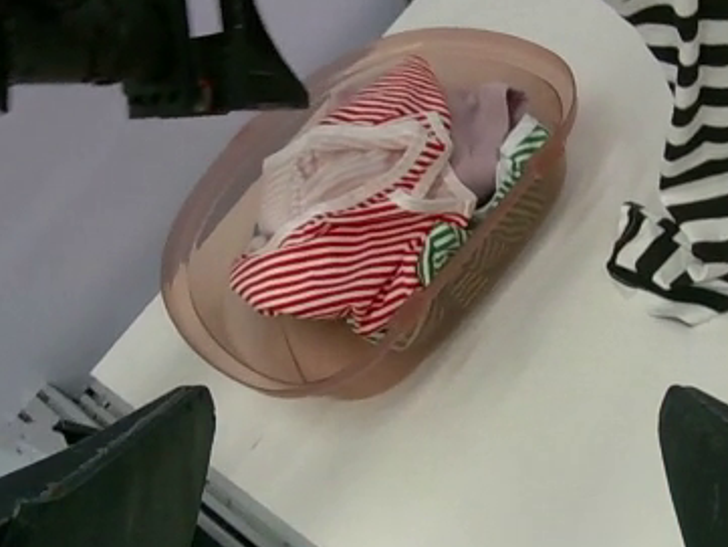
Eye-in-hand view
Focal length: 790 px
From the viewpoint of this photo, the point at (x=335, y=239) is 69.2 centimeters away.
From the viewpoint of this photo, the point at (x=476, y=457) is 64.2 centimeters away.
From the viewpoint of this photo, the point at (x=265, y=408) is 78.2 centimeters away.
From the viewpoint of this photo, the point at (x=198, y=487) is 14.5 centimeters away.
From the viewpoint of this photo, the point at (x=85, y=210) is 93.5 centimeters away.
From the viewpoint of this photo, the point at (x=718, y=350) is 59.8 centimeters away.
